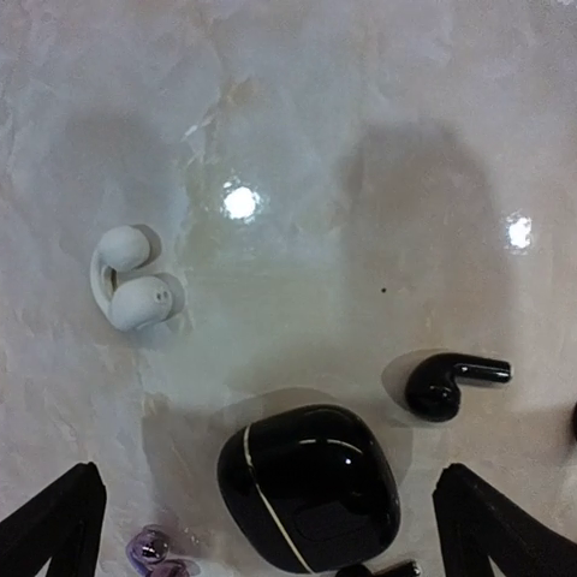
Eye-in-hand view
1. To centre the black earbud at (432,393) in the next shot, should the wrist yaw left or right?
A. right B. left
A
2. Sideways bump of the black earbud at (432,393) with the gripper: trailing edge is left or right, camera view?
A. left B. right
A
